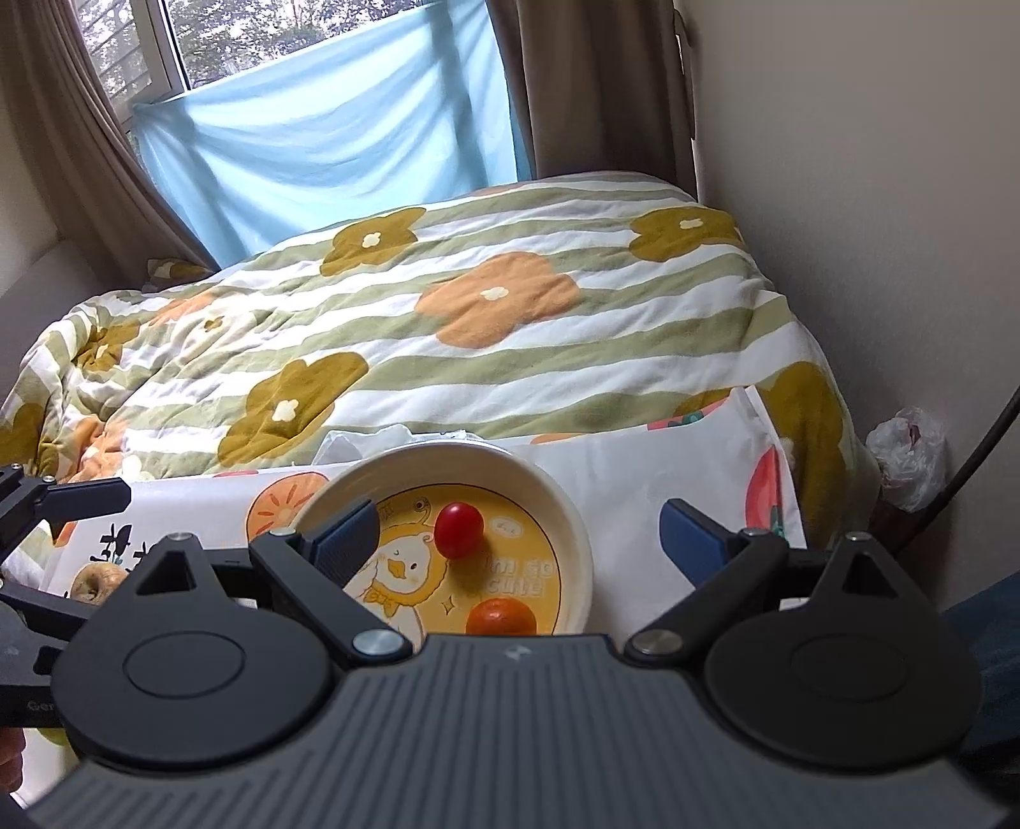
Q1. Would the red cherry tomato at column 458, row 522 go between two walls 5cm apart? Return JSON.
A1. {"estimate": true}

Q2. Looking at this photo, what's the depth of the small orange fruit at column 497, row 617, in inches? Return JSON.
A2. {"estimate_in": 8.8}

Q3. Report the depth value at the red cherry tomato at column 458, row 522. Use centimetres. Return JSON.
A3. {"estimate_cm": 27.9}

